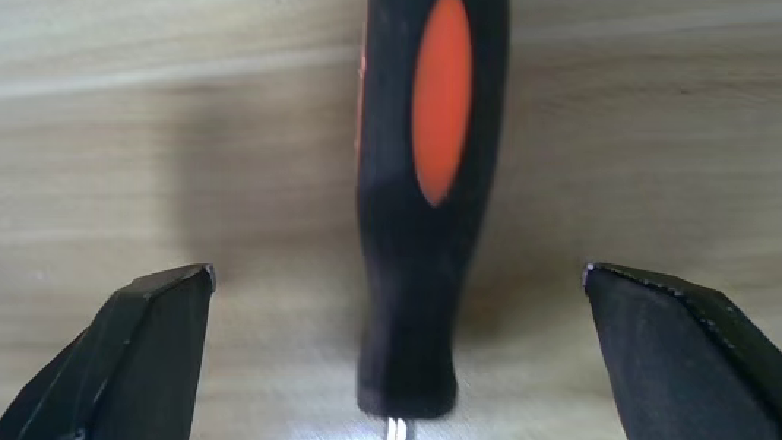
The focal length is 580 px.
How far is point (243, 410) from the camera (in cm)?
11.8
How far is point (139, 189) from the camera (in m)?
0.12
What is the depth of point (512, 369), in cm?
11.0
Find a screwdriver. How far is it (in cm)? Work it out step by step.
Location: (436, 35)
Endpoints: (360, 227), (475, 238)
Size in the image = √((475 - 360)² + (238 - 227)²) = 116 px
Actual size ≈ 1.9 cm
Depth = focal length × actual size / size in the image = 580 × 1.9 / 116 = 9.5 cm
